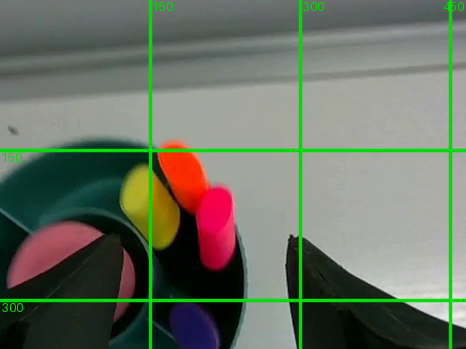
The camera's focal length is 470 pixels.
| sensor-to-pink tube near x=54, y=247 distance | 173 mm |
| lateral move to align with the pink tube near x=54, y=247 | 55 mm to the left |
